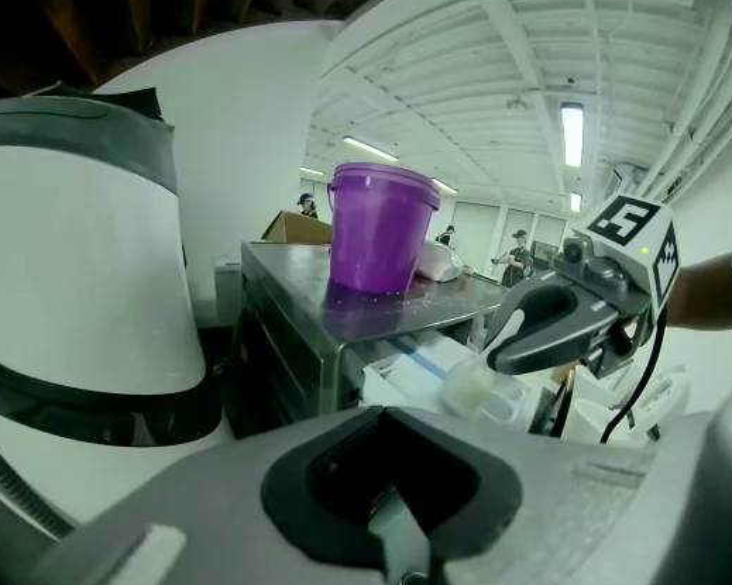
From the camera's point of view, which is nearer: pixel x=285, y=198 or pixel x=508, y=410?
Answer: pixel x=508, y=410
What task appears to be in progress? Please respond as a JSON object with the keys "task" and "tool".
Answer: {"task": "handling items in or near an open drawer", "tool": "hand-held gripper"}
the depth at pixel x=443, y=357? Report lengths in meters. Digits only.
Answer: 0.250
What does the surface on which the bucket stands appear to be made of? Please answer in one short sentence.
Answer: It appears to be made of shiny metal, such as stainless steel.
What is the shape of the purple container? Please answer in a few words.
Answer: Round, tapering towards the base
